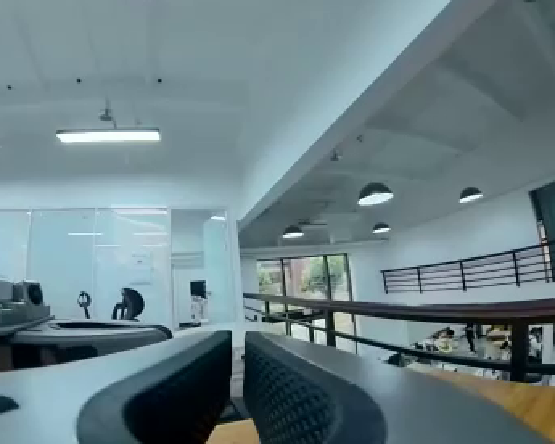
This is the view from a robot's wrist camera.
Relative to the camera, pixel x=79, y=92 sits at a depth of 2.4 m.
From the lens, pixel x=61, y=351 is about 0.1 m away.
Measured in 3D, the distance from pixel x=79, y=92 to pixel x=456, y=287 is 9.1 m.
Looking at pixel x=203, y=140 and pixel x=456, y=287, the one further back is pixel x=456, y=287.
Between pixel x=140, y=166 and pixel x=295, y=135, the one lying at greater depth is pixel x=140, y=166.
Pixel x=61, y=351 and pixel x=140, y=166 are 4.0 m apart.
